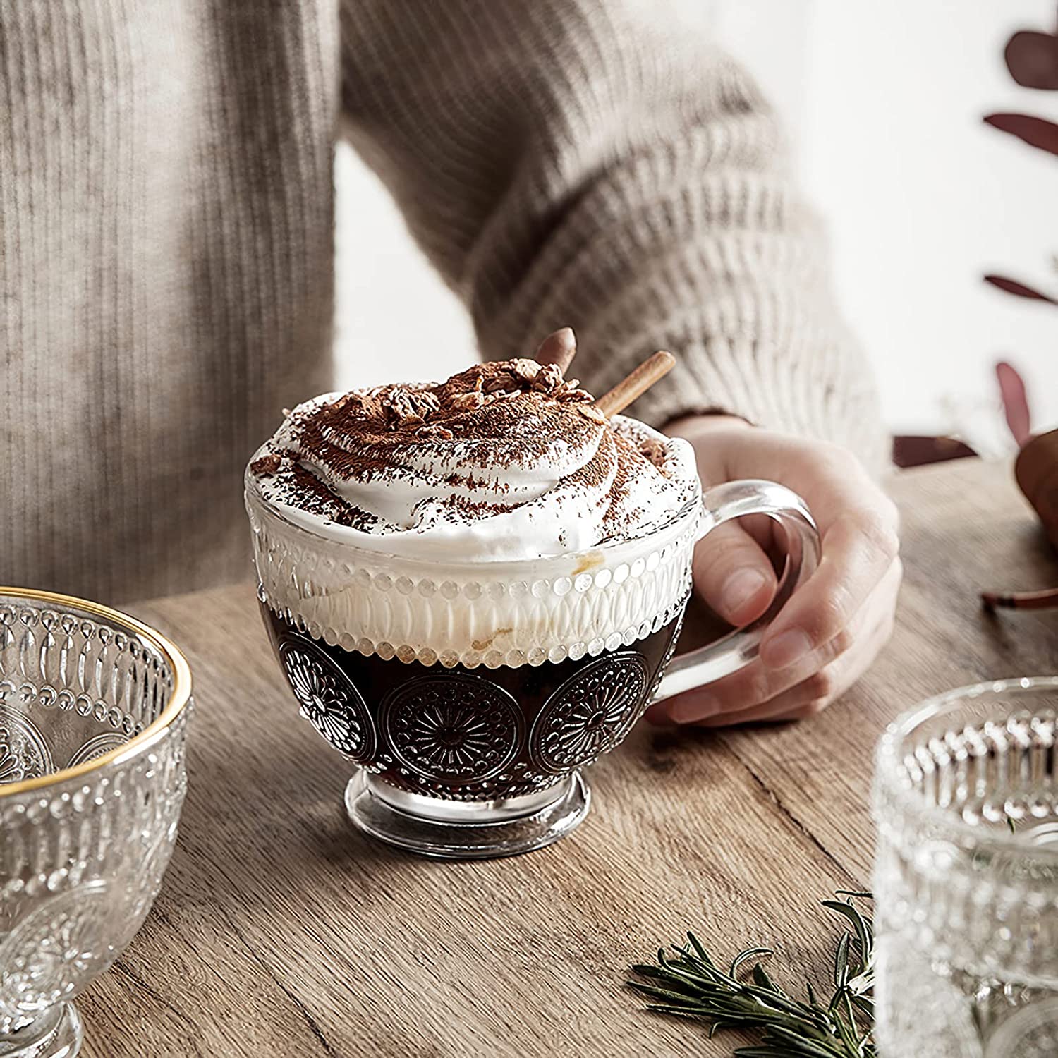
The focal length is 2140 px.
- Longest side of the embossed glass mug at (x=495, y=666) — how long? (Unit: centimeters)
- 12.8 centimeters
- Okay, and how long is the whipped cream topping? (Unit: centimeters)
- 10.6 centimeters
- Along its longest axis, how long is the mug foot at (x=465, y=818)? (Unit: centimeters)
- 5.9 centimeters
